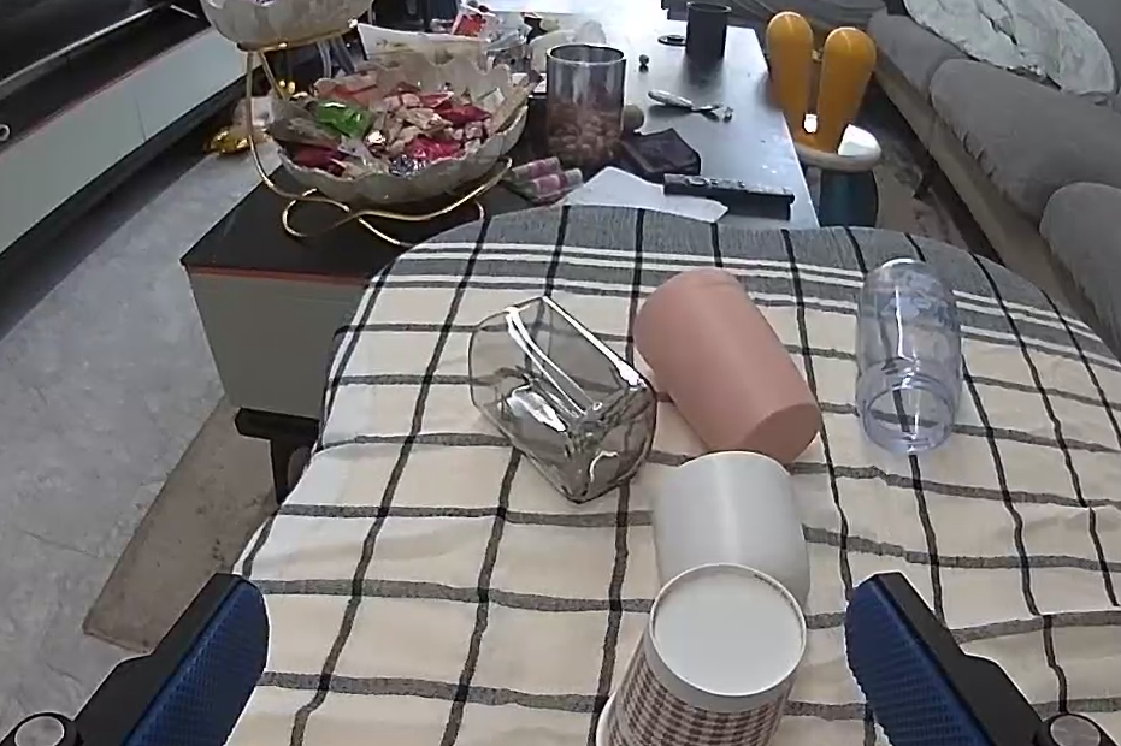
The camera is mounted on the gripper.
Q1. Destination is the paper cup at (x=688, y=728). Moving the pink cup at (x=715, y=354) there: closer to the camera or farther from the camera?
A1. Closer.

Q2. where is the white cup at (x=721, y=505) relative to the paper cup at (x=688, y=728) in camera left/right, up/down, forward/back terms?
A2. Right: 27 millimetres, then up: 60 millimetres, then forward: 86 millimetres.

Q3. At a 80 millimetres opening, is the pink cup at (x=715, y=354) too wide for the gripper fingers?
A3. No.

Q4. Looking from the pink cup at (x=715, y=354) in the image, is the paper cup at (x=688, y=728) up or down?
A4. Down.

